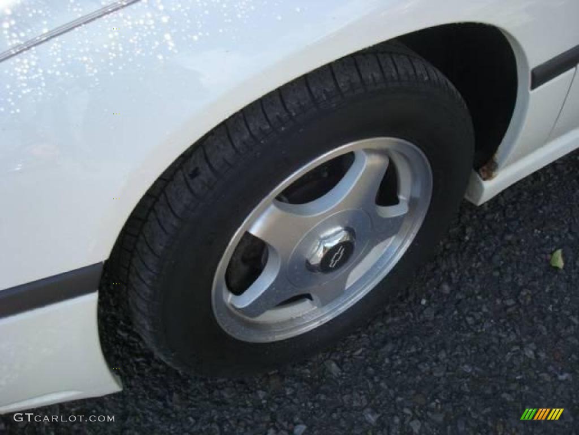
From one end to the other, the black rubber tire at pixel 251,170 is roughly 1.8 feet.
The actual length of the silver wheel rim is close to 1.3 feet.
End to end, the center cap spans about 0.3 feet.
